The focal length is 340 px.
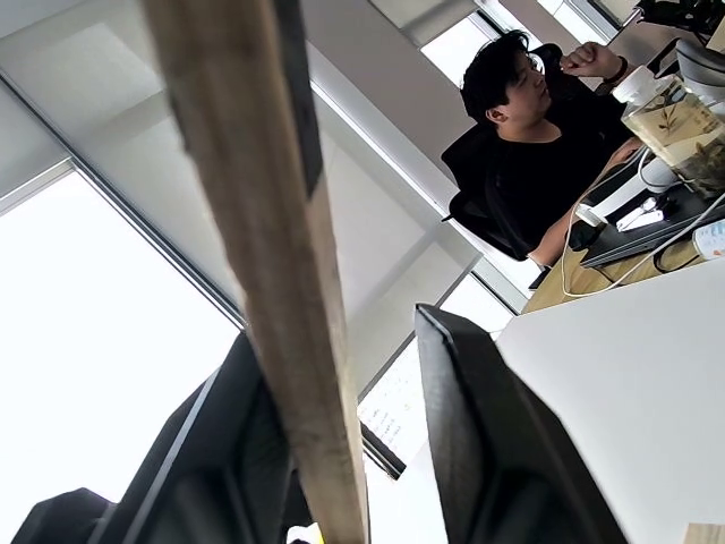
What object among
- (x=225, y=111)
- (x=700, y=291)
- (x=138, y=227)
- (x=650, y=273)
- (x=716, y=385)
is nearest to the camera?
(x=225, y=111)

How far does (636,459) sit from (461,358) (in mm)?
317

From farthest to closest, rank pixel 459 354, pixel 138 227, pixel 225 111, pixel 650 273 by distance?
pixel 138 227 > pixel 650 273 > pixel 459 354 > pixel 225 111

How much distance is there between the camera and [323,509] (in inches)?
3.32

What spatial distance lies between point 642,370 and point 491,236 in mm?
916

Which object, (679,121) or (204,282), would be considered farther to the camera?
(204,282)

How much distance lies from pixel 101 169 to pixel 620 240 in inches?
71.41

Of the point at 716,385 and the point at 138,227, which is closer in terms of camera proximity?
the point at 716,385

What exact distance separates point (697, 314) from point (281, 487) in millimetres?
440

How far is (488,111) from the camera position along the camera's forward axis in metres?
1.06

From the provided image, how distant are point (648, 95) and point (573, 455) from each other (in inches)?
21.66

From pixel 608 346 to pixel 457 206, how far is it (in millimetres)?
944

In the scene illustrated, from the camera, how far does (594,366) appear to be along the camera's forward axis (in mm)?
402

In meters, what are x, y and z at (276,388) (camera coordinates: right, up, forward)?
(-0.016, -0.018, 0.063)

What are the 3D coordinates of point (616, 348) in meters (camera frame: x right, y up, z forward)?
(0.292, -0.065, 0.395)

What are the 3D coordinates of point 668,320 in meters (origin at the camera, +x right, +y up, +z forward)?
(0.326, -0.030, 0.364)

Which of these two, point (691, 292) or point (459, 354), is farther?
point (691, 292)

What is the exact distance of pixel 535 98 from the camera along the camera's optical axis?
998 millimetres

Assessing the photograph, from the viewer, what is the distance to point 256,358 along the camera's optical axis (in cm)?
6.7

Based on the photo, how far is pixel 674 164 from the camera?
439 mm

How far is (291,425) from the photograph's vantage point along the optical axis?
6.8 cm

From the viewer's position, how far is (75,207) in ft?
4.73

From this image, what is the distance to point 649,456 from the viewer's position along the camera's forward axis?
0.27m
